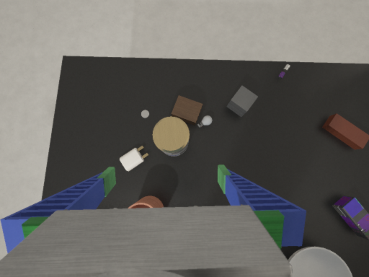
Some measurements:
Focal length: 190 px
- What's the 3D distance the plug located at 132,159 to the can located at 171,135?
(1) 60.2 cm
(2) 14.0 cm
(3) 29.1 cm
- (2) 14.0 cm
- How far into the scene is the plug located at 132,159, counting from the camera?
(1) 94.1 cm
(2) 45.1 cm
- (2) 45.1 cm
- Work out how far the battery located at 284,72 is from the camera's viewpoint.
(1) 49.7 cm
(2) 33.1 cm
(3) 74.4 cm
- (1) 49.7 cm
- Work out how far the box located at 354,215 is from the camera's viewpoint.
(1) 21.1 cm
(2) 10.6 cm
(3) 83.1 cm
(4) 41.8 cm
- (4) 41.8 cm
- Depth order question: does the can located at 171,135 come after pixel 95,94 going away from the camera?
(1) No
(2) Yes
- (1) No
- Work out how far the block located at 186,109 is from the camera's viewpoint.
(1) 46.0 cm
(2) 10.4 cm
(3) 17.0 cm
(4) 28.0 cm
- (1) 46.0 cm
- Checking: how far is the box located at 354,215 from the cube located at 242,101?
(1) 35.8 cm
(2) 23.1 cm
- (1) 35.8 cm
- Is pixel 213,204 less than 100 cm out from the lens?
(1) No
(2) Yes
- (2) Yes
